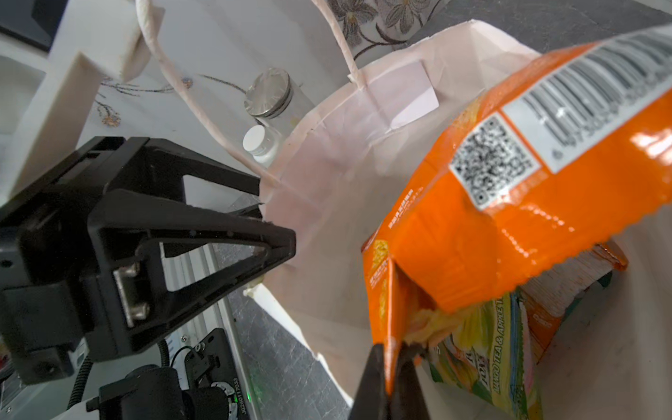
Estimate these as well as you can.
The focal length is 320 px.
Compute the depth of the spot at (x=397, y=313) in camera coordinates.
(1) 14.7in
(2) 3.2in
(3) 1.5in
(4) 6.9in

(2)

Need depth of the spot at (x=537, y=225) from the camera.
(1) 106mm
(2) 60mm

(2)

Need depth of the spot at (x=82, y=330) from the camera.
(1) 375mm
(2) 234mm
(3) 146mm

(3)

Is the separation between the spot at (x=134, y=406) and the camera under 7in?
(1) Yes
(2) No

(2)

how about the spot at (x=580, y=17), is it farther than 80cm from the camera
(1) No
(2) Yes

(1)

